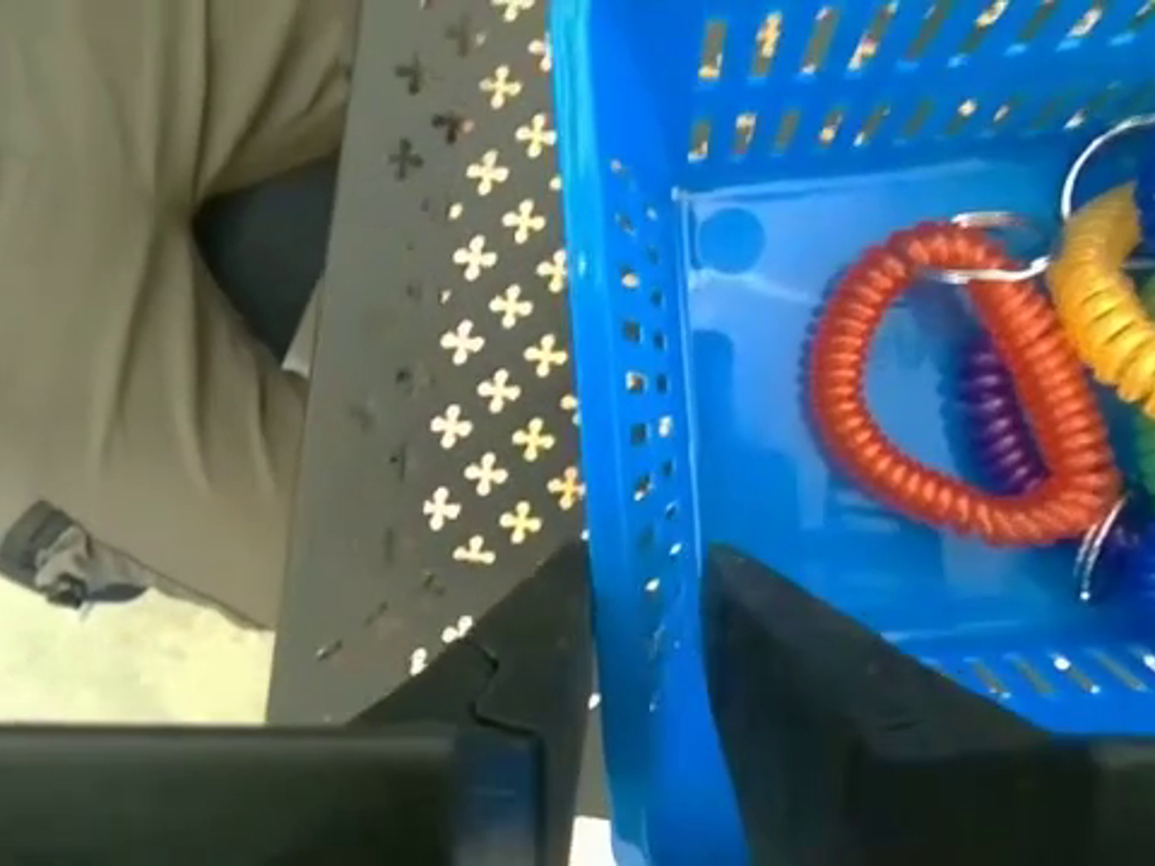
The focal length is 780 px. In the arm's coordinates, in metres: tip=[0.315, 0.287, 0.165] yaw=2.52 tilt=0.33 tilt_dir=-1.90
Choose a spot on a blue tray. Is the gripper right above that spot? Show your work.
Blue tray: at (780, 128)
Where the gripper would land: (661, 570)
Gap right in the image ≈ 0.019 m
Gap up in the image ≈ 0.068 m
Image right, in the arm's axes = (cos(yaw), sin(yaw)) = (cos(2.52), sin(2.52)) = (-0.813, 0.582)
Image up, in the arm's axes = (-sin(yaw), cos(yaw)) = (-0.582, -0.813)
Move = gap right × image right + gap up × image up = 0.019 × (-0.813, 0.582) + 0.068 × (-0.582, -0.813) = (-0.055, -0.044) m
Target = tip + move = (0.315, 0.287) + (-0.055, -0.044) = (0.260, 0.243) m
Distance to move = √((-0.055)² + (-0.044)²) = 0.070 m
Lined up (within 0.02 m)? 0.070 ≥ 0.02, so no
